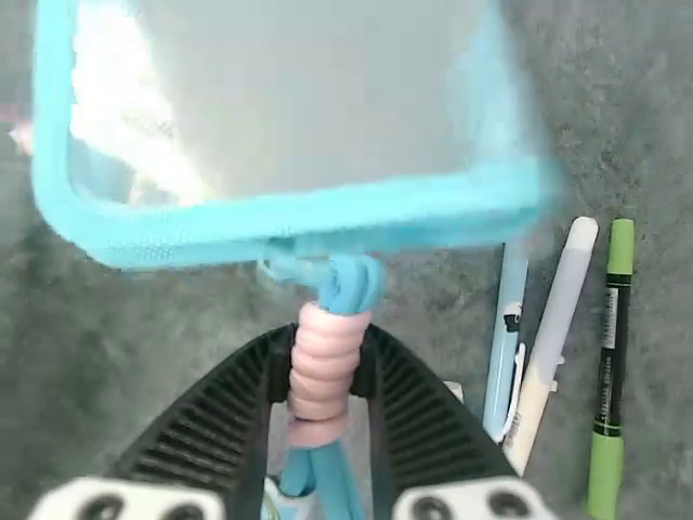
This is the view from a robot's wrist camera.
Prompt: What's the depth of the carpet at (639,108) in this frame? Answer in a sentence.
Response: The range from the camera to the carpet at (639,108) is 0.227 m.

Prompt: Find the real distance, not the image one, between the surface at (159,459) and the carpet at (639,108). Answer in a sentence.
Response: Taking depth into account, the surface at (159,459) and the carpet at (639,108) are 0.242 m apart.

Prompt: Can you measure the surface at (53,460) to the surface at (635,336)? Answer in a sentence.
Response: distance from the surface at (53,460) to the surface at (635,336) is roughly 0.283 m

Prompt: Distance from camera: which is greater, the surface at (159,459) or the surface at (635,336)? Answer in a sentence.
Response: Out of the surface at (159,459) and the surface at (635,336), the one further from the camera is the surface at (635,336).

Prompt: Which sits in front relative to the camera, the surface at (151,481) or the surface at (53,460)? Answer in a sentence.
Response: Comparing how far the surface at (151,481) and the surface at (53,460) are from the camera, the nearer is the surface at (151,481).

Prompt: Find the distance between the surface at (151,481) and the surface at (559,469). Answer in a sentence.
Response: The surface at (151,481) and the surface at (559,469) are 0.214 m apart.

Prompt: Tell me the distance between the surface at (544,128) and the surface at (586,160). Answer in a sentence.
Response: Measured point to point, the surface at (544,128) and the surface at (586,160) are 0.025 m apart.

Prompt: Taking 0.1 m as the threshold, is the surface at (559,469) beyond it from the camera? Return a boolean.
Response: true

